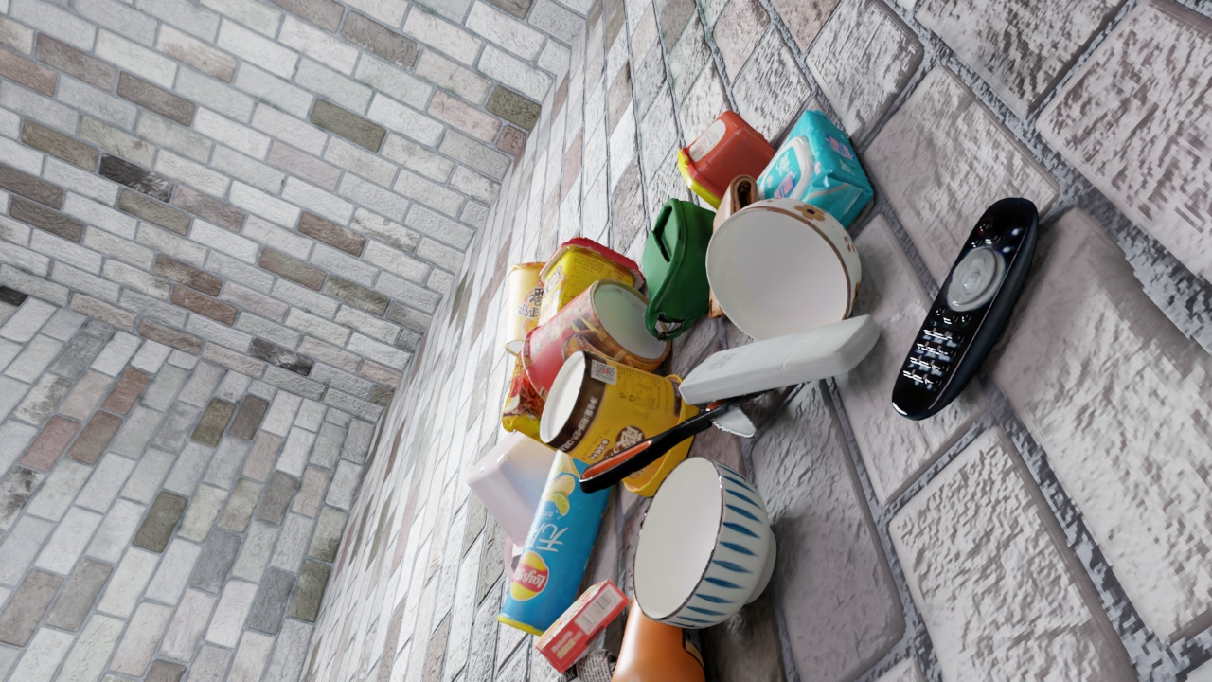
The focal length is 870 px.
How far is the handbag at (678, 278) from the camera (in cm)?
89.4
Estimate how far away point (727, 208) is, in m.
0.74
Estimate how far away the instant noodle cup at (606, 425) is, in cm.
81.5
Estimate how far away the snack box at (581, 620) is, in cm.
72.4
